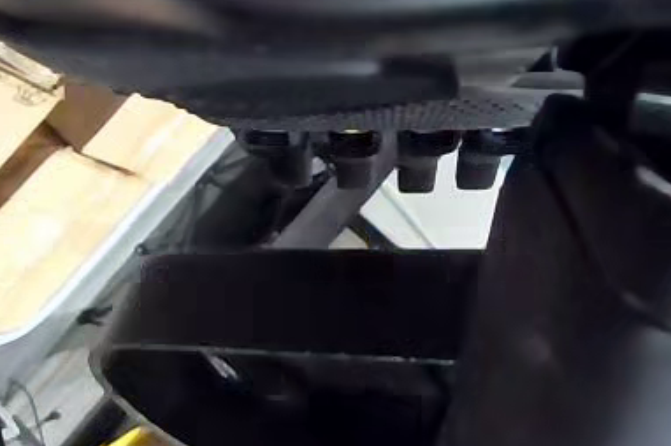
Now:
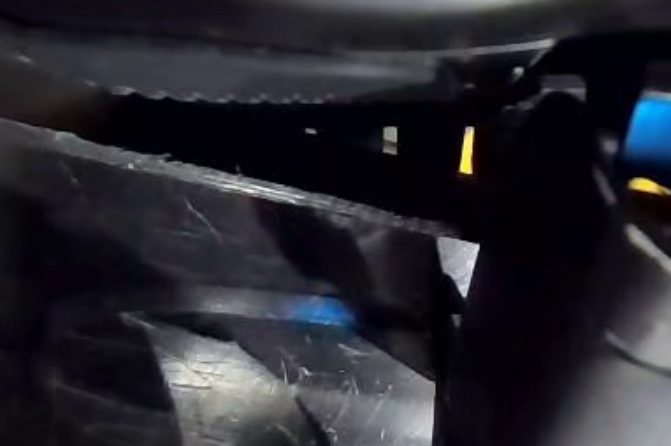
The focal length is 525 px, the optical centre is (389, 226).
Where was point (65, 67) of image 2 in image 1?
on the gripper
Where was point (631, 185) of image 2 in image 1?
moved
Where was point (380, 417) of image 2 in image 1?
hidden
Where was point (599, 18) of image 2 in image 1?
on the gripper
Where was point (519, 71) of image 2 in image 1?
on the gripper
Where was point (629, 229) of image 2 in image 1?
on the gripper
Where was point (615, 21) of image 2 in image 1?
on the gripper
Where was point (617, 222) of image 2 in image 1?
on the gripper
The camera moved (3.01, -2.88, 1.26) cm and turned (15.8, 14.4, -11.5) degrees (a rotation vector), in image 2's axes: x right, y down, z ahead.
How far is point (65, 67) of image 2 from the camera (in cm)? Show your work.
Match in image 1: it moves with the camera, so can't triangulate
Depth ~ 5.9 cm
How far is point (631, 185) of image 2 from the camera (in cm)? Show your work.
Match in image 1: it moved, so can't triangulate
Depth ~ 5.0 cm
